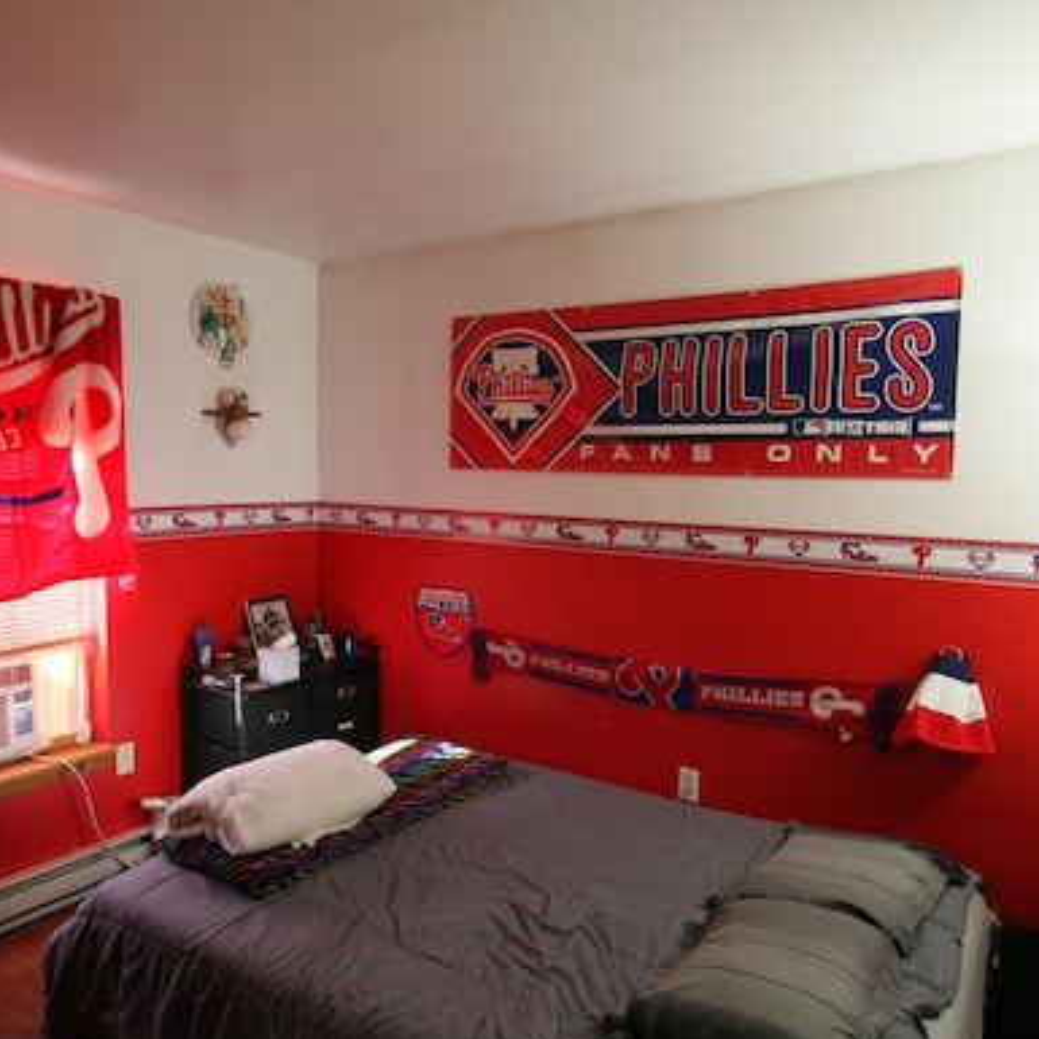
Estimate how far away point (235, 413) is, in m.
3.762
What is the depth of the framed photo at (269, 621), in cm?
394.8
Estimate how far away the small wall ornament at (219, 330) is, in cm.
372.7
